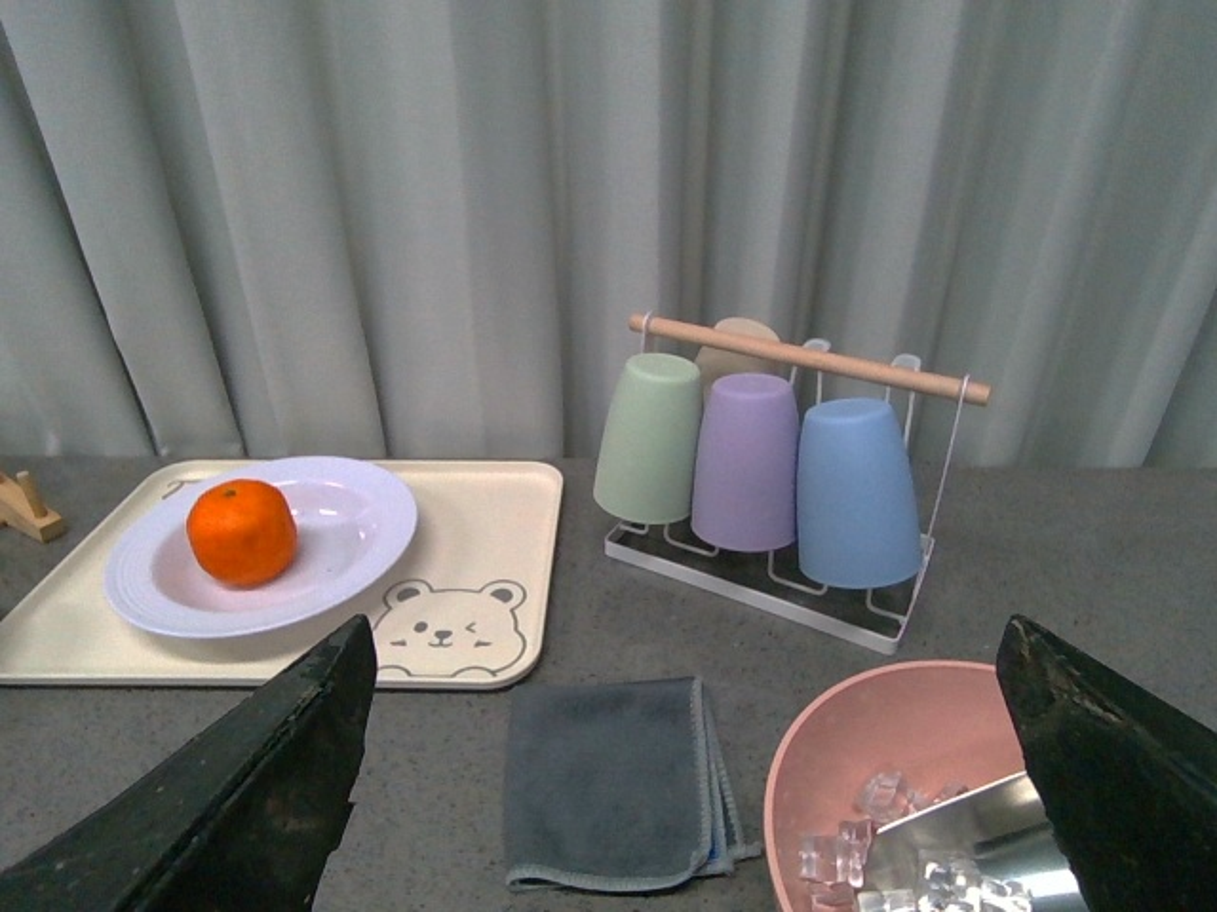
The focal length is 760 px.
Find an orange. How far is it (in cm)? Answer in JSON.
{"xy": [238, 527], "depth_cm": 54.2}
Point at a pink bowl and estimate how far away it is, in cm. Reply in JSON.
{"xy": [927, 721], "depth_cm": 37.7}
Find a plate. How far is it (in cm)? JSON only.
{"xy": [352, 508], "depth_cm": 66.1}
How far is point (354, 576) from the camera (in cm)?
56.1
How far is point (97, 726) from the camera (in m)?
0.471
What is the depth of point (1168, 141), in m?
0.611
